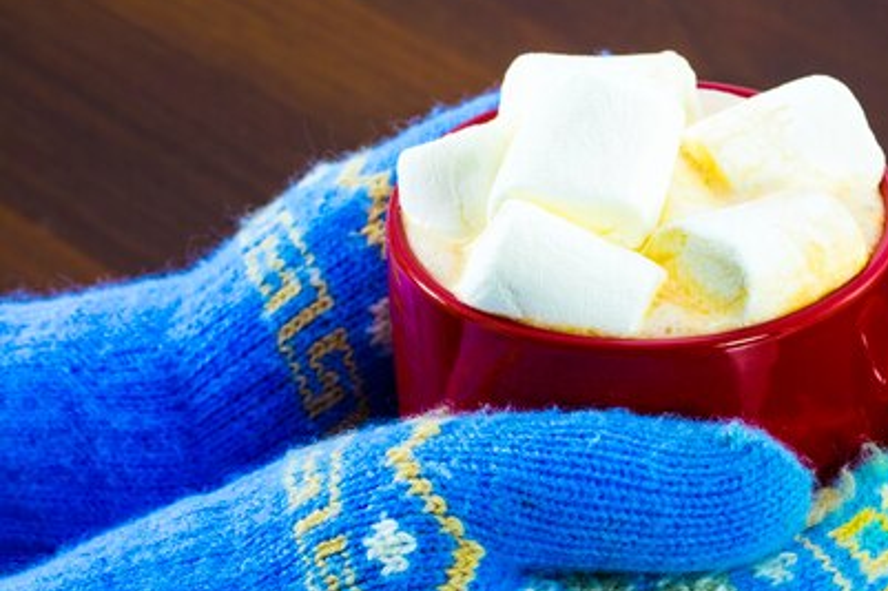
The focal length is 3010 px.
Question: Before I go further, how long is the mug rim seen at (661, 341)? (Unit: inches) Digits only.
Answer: 3

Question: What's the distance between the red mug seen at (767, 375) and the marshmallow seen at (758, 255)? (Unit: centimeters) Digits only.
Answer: 2

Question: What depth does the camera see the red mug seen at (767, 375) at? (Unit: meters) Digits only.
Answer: 0.52

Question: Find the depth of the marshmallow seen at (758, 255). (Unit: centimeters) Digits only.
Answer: 51

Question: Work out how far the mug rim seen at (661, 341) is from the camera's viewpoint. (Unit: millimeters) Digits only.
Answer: 508

